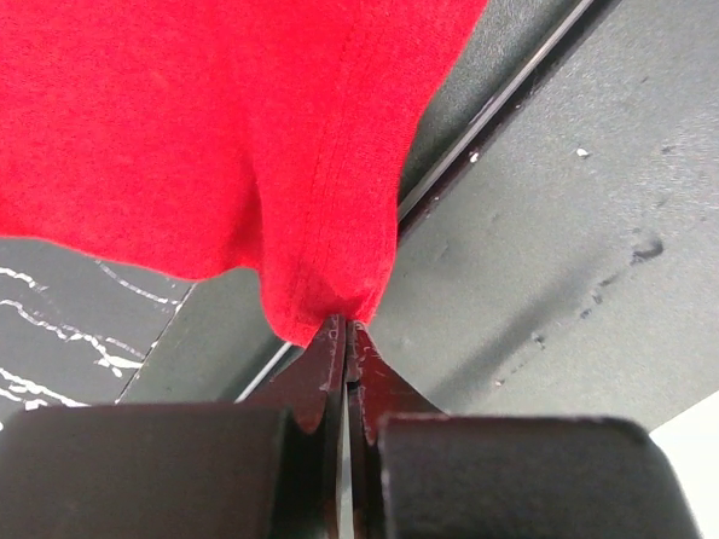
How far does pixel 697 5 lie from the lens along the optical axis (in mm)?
110

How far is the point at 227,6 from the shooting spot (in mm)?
113

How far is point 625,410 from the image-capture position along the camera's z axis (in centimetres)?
16.7

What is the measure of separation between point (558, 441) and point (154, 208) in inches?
5.45

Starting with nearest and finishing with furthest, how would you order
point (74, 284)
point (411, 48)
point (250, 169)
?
point (411, 48) → point (250, 169) → point (74, 284)

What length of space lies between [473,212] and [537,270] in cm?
2.8

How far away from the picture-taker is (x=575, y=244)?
140 mm

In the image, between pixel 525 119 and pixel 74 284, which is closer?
pixel 525 119

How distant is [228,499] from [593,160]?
13.0 centimetres

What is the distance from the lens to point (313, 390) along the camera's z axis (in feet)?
0.29

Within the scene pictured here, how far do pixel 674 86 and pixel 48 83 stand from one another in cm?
16.6

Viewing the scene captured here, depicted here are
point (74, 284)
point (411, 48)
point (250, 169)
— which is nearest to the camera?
point (411, 48)

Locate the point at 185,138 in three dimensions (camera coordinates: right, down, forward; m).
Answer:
(-0.050, -0.038, 0.134)

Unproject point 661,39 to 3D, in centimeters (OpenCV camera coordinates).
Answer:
(7.3, -5.6, 11.4)

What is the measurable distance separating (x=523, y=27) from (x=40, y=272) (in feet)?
0.56

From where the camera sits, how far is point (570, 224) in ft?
0.45

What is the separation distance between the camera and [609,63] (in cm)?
11.7

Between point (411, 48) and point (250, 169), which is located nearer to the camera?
point (411, 48)

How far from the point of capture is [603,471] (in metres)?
0.03

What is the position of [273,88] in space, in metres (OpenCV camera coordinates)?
(-0.022, -0.046, 0.120)

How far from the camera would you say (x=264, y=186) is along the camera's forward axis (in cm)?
13.3

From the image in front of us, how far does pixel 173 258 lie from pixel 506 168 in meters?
0.11
